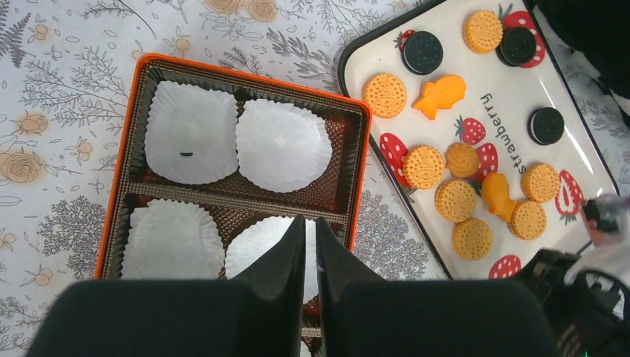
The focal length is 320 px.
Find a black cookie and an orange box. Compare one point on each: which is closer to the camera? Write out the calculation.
Black cookie: at (423, 53), depth ~ 35.3 cm
Orange box: at (237, 202), depth ~ 29.7 cm
Depths: 29.7 < 35.3
Closer: orange box
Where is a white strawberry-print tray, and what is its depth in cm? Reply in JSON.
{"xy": [508, 91], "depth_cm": 39.2}
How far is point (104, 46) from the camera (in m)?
0.290
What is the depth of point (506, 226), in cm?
38.5
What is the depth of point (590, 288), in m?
0.245
